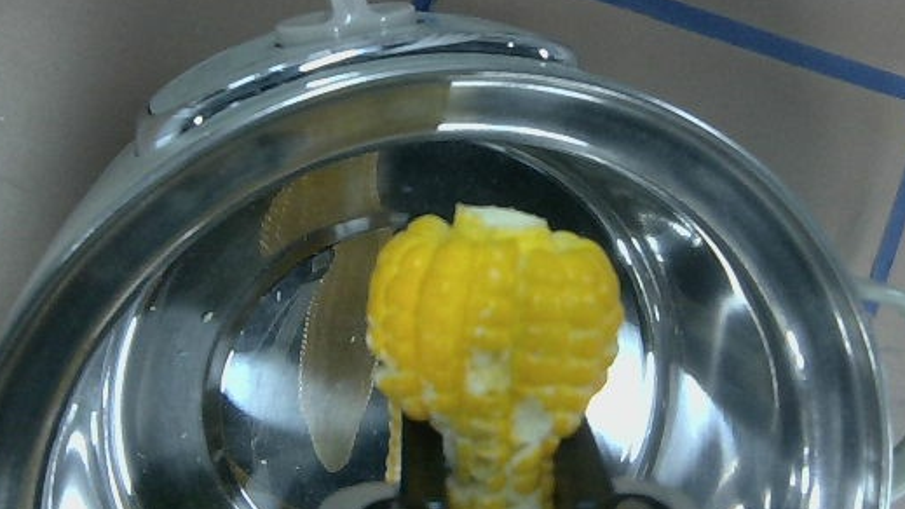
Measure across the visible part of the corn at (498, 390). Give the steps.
Real size ~ 3.7 cm
Edges: (382, 390), (595, 390)
Apparent size = 595 - 382 = 213 px
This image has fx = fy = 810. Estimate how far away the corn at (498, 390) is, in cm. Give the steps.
Distance = focal length * real size / apparent size = 810 * 3.7 / 213 = 14.1 cm
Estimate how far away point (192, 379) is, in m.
0.270
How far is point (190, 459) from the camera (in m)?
0.274
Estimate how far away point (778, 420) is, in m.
0.236
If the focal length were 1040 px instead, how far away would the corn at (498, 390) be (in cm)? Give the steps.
Distance = focal length * real size / apparent size = 1040 * 3.7 / 213 = 18.1 cm
